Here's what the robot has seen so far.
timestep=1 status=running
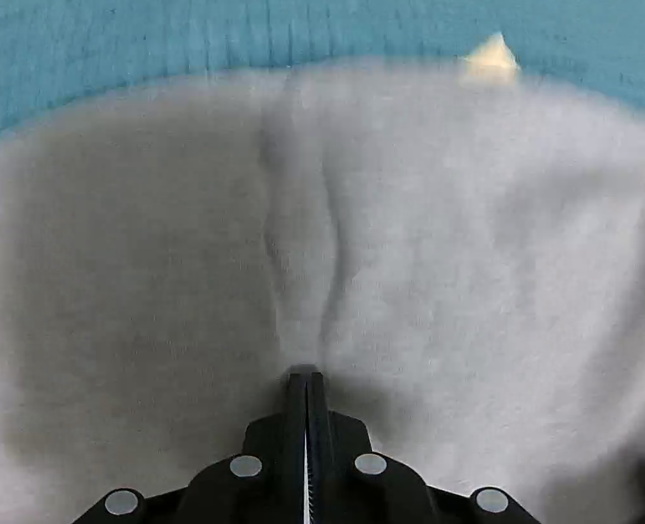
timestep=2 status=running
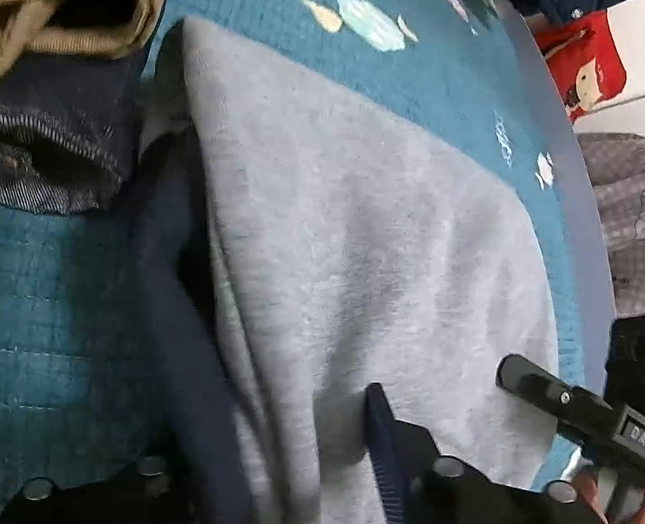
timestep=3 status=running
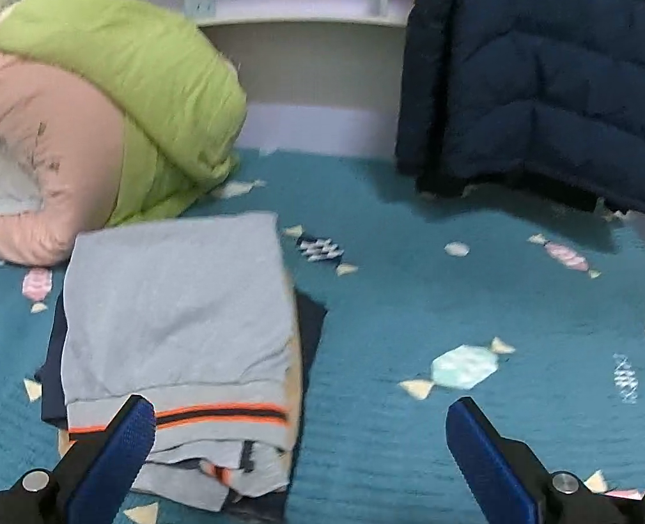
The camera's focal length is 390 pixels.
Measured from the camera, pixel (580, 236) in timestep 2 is 640 mm away.
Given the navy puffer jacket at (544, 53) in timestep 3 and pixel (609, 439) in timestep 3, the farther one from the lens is the navy puffer jacket at (544, 53) in timestep 3.
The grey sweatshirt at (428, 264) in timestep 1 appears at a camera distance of 96 mm.
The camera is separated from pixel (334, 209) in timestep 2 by 134 mm.
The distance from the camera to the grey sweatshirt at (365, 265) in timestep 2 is 138 mm.
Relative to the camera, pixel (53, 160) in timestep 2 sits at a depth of 91 mm.
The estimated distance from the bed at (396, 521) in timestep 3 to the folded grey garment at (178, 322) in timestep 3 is 282 mm.
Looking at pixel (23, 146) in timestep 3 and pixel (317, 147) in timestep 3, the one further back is pixel (317, 147) in timestep 3.
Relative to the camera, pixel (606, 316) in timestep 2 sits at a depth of 577 mm.
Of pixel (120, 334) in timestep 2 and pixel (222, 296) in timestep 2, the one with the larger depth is pixel (120, 334) in timestep 2.
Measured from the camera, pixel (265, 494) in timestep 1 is 68 mm away.
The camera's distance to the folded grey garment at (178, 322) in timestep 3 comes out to 342 mm.
